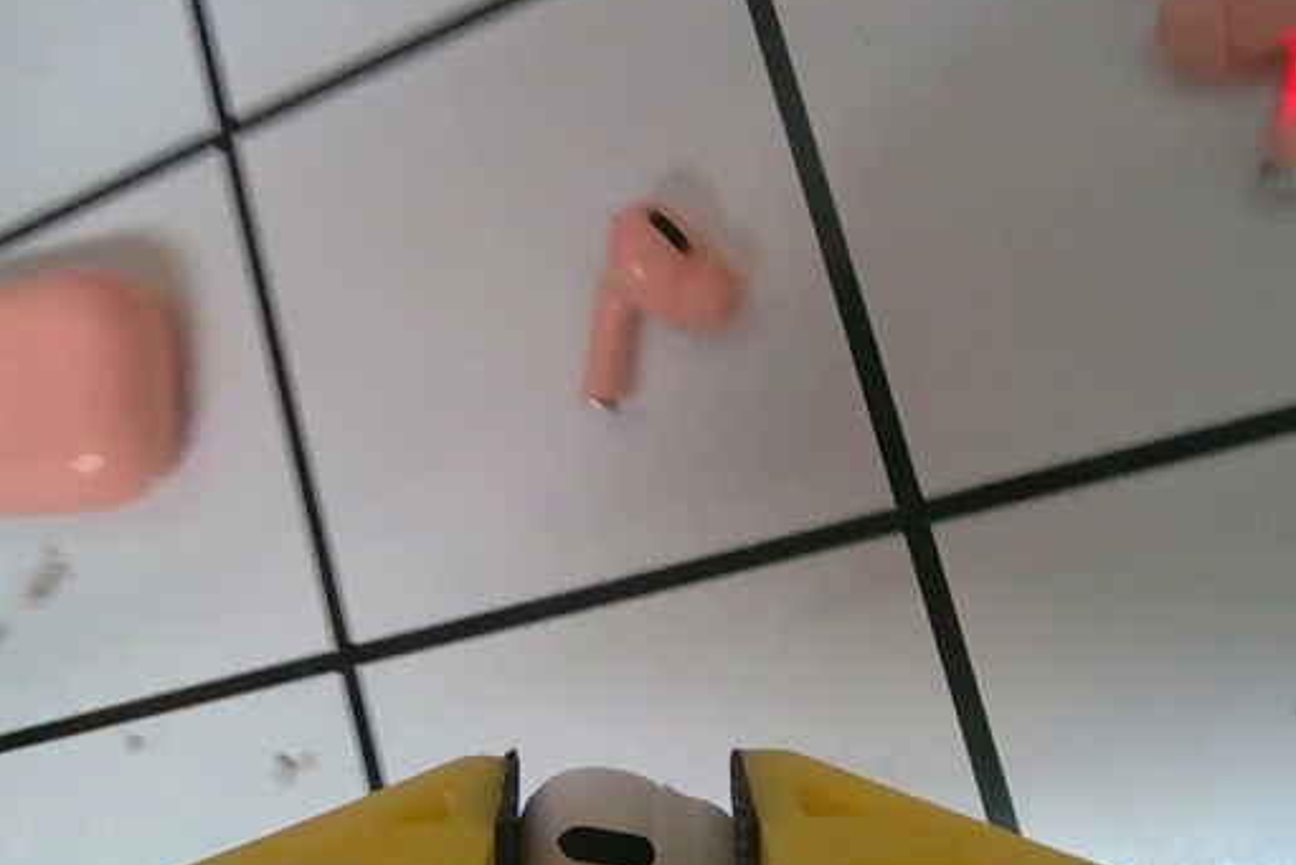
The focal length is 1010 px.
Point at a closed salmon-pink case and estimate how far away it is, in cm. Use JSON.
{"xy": [36, 394], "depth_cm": 17.7}
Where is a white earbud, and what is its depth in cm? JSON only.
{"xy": [612, 845], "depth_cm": 8.6}
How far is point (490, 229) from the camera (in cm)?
16.9
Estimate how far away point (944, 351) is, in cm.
14.4
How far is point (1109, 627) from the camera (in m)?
0.137
